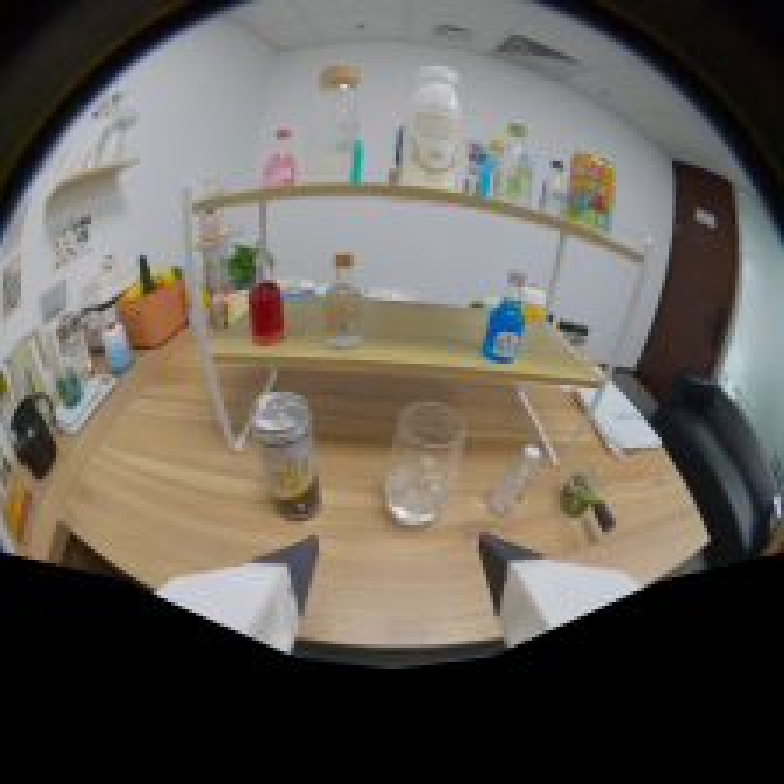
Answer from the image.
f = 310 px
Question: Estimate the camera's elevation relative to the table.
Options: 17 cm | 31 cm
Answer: 31 cm

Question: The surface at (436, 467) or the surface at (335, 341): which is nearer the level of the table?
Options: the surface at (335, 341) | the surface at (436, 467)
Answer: the surface at (436, 467)

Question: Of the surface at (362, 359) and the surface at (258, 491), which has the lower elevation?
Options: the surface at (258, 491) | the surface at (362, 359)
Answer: the surface at (258, 491)

